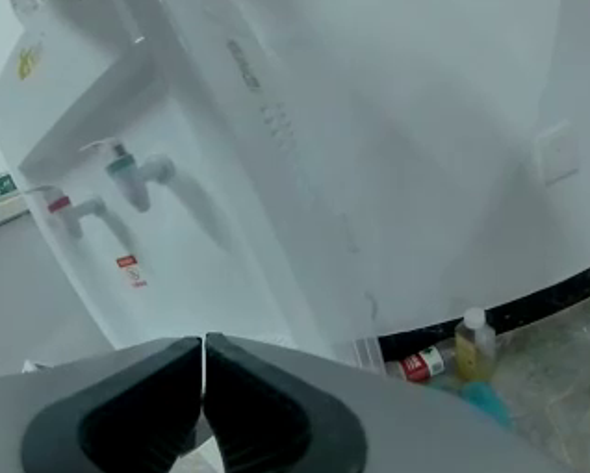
Operator: Camera-to-dispenser located at (166, 151) range? (Unit: inches) Round it.
Robot: about 9 inches
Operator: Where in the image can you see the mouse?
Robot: mouse not visible
Operator: From the camera's point of view, is pixel (182, 62) more than 10 inches away? Answer yes or no.
Robot: no
Operator: Between pixel (214, 173) and pixel (308, 149), which is further from where the shot was taken?
Robot: pixel (308, 149)
